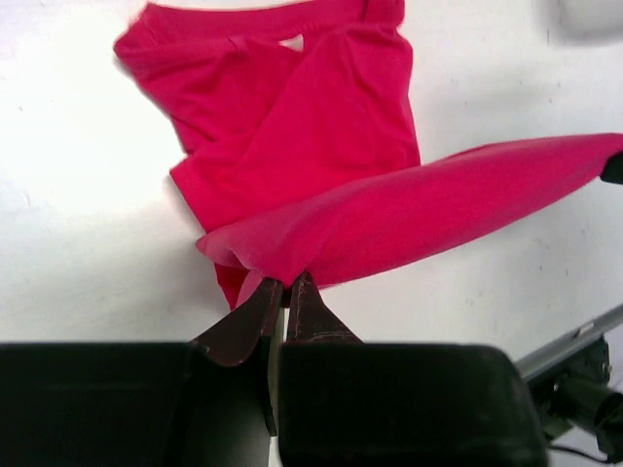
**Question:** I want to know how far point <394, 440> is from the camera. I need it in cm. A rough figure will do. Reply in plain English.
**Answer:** Point <394, 440> has a depth from the camera of 3 cm.

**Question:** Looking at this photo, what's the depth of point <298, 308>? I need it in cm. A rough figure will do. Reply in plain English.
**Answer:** The camera is separated from point <298, 308> by 10 cm.

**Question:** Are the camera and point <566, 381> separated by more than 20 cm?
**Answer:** Yes.

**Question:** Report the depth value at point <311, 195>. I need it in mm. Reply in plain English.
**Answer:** Point <311, 195> appears at a camera distance of 326 mm.

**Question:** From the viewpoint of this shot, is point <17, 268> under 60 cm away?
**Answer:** Yes.

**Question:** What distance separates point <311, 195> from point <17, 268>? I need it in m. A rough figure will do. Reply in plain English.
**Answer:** The real-world distance between point <311, 195> and point <17, 268> is approximately 0.22 m.

